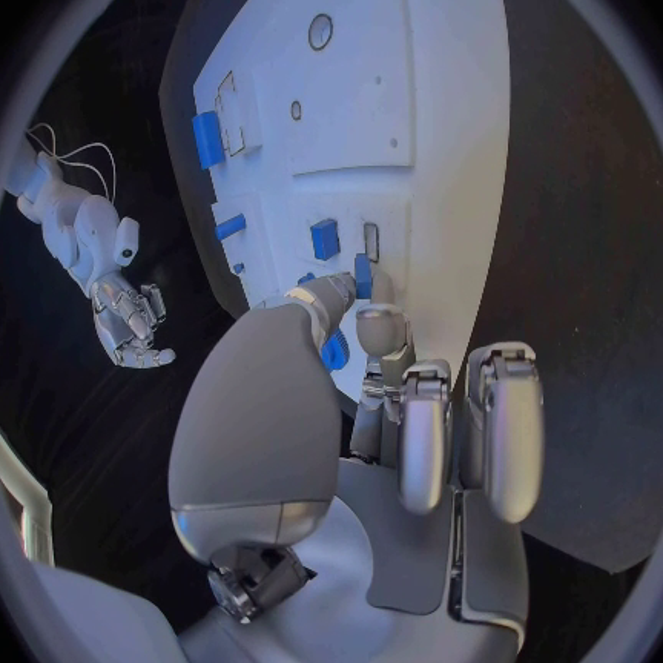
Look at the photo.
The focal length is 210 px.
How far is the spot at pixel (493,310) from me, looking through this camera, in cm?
It's roughly 10.9 centimeters from the lens.

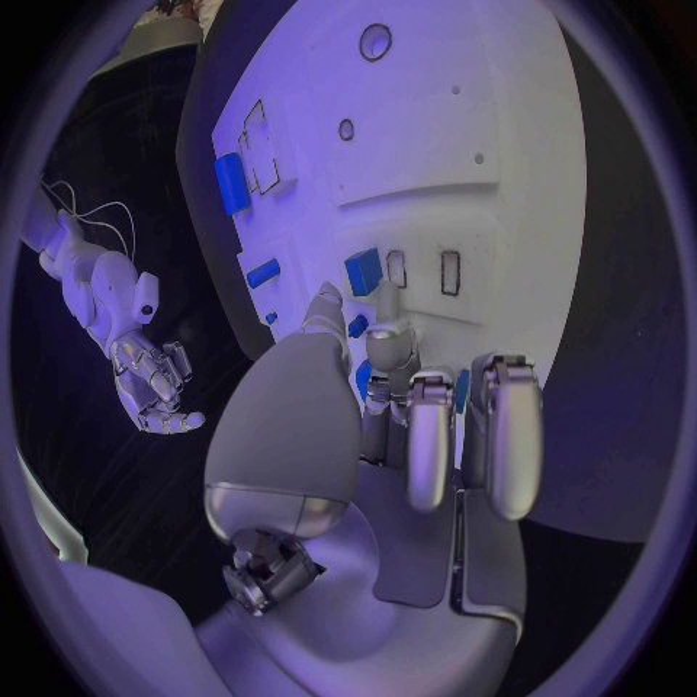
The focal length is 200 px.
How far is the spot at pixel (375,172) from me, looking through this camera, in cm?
It's roughly 10.7 centimeters from the lens.

